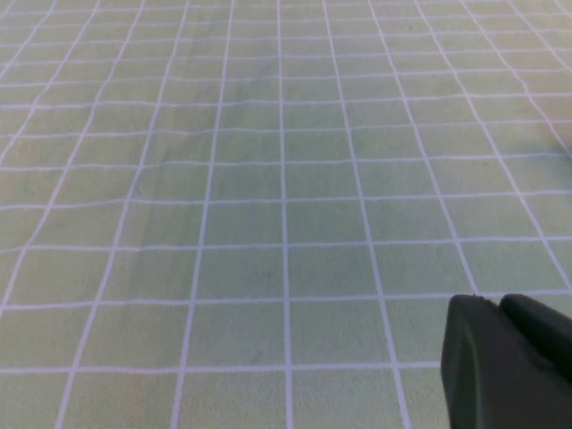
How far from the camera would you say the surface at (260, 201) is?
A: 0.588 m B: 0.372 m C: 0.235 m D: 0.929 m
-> B
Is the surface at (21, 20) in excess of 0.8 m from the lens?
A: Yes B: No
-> B
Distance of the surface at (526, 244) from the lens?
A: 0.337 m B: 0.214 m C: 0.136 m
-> A
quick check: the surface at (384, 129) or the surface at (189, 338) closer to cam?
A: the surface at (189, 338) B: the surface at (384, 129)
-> A
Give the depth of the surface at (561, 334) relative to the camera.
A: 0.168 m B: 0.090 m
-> B
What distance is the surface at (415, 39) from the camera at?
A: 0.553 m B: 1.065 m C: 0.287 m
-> A
